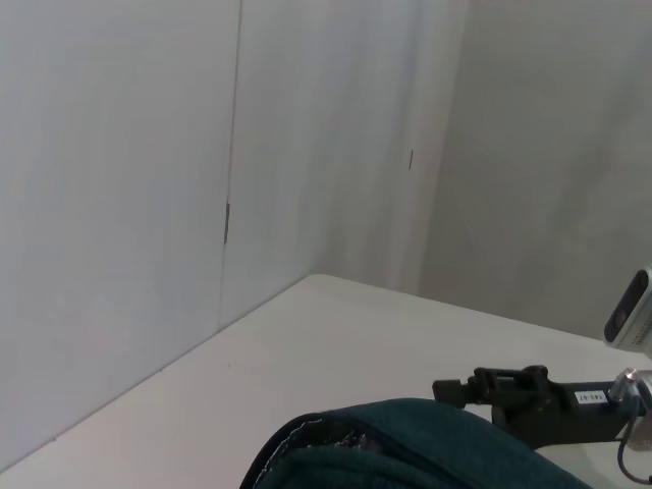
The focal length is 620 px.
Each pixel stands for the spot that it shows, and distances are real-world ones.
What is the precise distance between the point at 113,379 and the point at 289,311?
0.291 meters

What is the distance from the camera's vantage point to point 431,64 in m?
1.284

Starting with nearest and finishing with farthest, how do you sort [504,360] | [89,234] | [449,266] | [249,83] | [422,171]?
[89,234] < [249,83] < [504,360] < [422,171] < [449,266]

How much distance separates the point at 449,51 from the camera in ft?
4.658

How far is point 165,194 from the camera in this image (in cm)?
52.6

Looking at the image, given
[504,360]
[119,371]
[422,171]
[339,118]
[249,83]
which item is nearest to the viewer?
[119,371]

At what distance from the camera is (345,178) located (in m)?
0.949

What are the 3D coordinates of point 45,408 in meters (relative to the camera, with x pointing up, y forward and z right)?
(-0.116, 0.452, -0.198)

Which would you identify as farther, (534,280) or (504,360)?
(534,280)

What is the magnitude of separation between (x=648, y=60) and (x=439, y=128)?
48.1 cm

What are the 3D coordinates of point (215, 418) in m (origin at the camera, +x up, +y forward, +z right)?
(-0.144, 0.526, -0.088)

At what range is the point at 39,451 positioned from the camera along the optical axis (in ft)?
1.488

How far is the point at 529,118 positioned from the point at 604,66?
0.197 m

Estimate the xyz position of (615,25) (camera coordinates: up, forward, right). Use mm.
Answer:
(506, 1426, 675)

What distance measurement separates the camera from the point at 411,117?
1.227 m

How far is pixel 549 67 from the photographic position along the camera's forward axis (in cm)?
149.9

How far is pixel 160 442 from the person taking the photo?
0.482m

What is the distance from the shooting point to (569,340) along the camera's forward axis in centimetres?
81.5

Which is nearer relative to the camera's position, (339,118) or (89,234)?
(89,234)

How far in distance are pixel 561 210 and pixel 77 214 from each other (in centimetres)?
136.2

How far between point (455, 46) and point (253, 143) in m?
0.986

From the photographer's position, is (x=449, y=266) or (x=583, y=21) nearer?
(x=583, y=21)

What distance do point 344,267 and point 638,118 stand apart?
863mm
